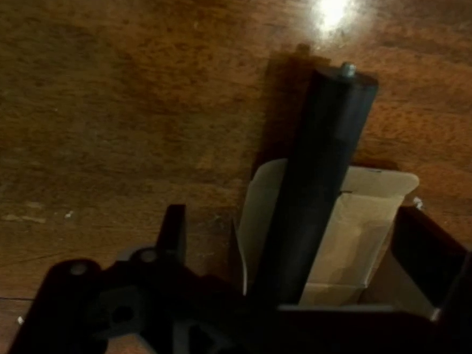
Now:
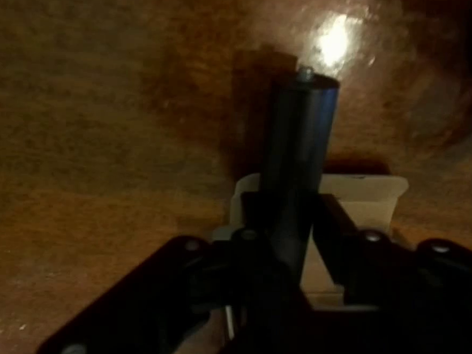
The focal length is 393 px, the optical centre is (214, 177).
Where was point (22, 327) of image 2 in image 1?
[68, 214]
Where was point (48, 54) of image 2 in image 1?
out of view
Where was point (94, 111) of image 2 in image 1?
out of view
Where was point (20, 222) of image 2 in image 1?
[71, 68]
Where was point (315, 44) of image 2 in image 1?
out of view
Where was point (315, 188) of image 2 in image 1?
moved
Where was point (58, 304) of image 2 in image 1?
[111, 183]
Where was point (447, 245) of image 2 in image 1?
on the gripper
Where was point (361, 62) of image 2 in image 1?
out of view
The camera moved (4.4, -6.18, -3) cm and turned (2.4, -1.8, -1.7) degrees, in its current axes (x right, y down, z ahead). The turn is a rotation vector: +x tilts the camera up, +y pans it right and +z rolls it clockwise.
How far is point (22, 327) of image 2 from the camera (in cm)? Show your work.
In image 1: (68, 214)
Lens distortion: small
Without the rotation = (68, 214) rotated by (-2.4, 1.8, 1.7) degrees = (80, 226)
Shift in y = 226 - 327 = -101 px
Pixels from centre = 226 - 177 = 49 px
Depth = (focal length × move down - pixels from centre × move ahead) / shift = (393 × (-6.18) - 49 × (-3)) / (-101) = (-2428.74 - (-147)) / (-101) = -2281.74 / (-101) = 22.6 cm
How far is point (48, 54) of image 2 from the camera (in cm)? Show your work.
In image 1: out of view, so can't triangulate
Depth ≈ 15.9 cm
